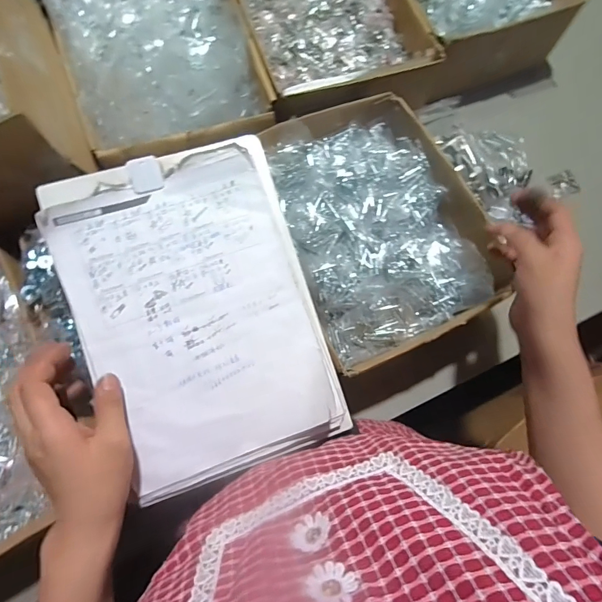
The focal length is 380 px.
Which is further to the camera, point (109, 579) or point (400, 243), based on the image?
point (400, 243)

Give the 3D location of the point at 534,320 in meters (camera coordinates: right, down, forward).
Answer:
(0.220, 0.018, 0.359)

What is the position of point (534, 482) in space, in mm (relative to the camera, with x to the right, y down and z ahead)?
(143, 111, 234)

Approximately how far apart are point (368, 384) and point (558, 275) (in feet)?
1.10

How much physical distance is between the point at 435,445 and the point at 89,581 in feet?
0.91

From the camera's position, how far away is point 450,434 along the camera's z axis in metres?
0.70

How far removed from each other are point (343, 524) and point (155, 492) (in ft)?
0.67

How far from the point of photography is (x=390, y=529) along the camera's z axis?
222mm

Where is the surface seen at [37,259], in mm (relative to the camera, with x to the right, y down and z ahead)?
(-283, -44, 410)

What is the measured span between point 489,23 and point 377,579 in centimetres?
75.7

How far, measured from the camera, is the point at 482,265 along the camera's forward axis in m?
0.49

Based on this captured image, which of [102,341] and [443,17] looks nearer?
[102,341]

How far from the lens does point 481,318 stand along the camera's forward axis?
0.54 metres

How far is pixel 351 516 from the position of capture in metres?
0.24

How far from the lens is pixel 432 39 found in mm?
541

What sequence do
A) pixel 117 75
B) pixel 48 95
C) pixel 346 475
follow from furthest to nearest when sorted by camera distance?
1. pixel 117 75
2. pixel 48 95
3. pixel 346 475

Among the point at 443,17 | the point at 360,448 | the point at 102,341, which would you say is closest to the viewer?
the point at 360,448

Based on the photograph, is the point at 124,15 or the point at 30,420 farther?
the point at 124,15

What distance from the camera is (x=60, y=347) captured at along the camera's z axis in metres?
0.34

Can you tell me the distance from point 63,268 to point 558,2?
78.7 cm

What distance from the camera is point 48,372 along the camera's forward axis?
0.32 m

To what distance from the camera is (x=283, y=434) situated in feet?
1.19

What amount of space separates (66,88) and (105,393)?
41.1cm
